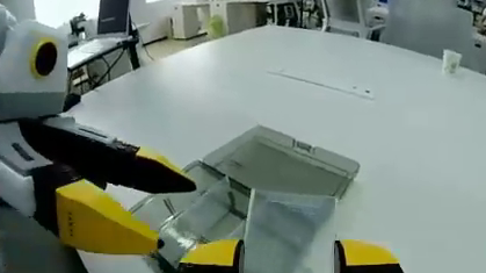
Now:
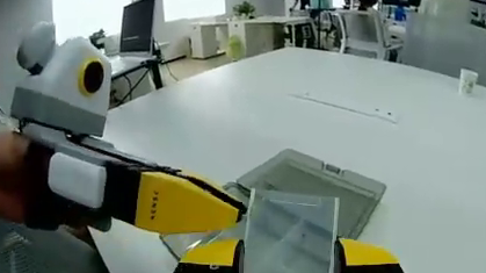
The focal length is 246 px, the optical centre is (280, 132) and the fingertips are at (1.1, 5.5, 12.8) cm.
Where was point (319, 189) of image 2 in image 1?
[288, 167]
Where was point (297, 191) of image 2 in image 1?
[264, 168]
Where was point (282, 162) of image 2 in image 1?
[251, 139]
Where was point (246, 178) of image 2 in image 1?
[212, 156]
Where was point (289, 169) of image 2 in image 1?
[258, 146]
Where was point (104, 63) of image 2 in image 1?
[60, 44]
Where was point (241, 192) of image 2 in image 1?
[206, 171]
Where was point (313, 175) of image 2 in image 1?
[283, 153]
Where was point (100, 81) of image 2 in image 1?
[53, 63]
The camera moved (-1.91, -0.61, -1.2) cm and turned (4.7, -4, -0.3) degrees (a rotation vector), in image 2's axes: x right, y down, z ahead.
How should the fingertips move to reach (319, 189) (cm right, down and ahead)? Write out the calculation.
Same point in image 1: (288, 167)
Lens distortion: small
Without the rotation = (288, 167) rotated by (-4.7, 4, 0.3) degrees = (305, 188)
Disparity in x = 305 - 319 = -14 px
Pixels from centre = 305 - 280 = 25 px
Depth = (focal length * move right - pixels from centre * move ahead) / disparity = (246 * (-1.91) - 25 * (-1.2)) / (-14) = (-469.86 - (-30)) / (-14) = -439.86 / (-14) = 31.4 cm
Right of the camera ~ 5.1 cm
Down from the camera ~ 7.5 cm
From the fingertips = (right, down, depth) - fingertips = (5.1, 7.5, 31.4) - (1.1, 5.5, 12.8) = (4.0, 2.0, 18.6) cm
Is that point where the fingertips would close? no
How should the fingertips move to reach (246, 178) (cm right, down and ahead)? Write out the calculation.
Same point in image 1: (212, 156)
Lens distortion: small
Without the rotation = (212, 156) rotated by (-4.7, 4, 0.3) degrees = (229, 176)
Disparity in x = 229 - 246 = -17 px
Pixels from centre = 229 - 280 = -51 px
Depth = (focal length * move right - pixels from centre * move ahead) / disparity = (246 * (-1.91) - (-51) * (-1.2)) / (-17) = (-469.86 - 61.2) / (-17) = -531.06 / (-17) = 31.2 cm
Right of the camera = (x - centre x) * depth / focal length = (246 - 280) * 31.2 / 246 = -4.3 cm
Down from the camera = (y - centre y) * depth / focal length = (178 - 132) * 31.2 / 246 = 5.8 cm
From the fingertips = (right, down, depth) - fingertips = (-4.3, 5.8, 31.2) - (1.1, 5.5, 12.8) = (-5.4, 0.3, 18.4) cm
Is that point where the fingertips would close? no
